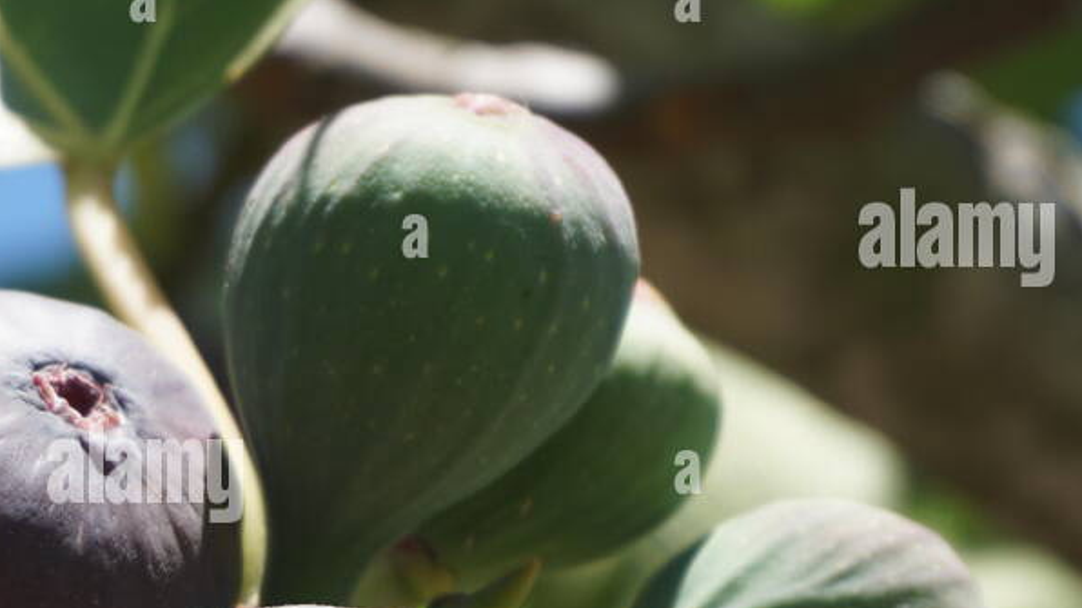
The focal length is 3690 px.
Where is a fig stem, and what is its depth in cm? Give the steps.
Pixel: (171, 342)
Edges: (73, 162), (256, 607)
Size in the image = sqrt((256 - 73)**2 + (607 - 162)**2) = 481 px
Physical size ~ 4.4 cm
Depth = focal length * physical size / size in the image = 3690 * 4.4 / 481 = 33.8 cm
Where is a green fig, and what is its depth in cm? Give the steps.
Pixel: (414, 318)
Edges: (269, 596), (523, 109)
Size in the image = sqrt((523 - 269)**2 + (596 - 109)**2) = 549 px
Physical size ~ 4.5 cm
Depth = focal length * physical size / size in the image = 3690 * 4.5 / 549 = 30.2 cm
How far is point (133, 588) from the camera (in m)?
0.280
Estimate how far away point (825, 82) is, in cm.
47.8
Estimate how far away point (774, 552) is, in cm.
31.1
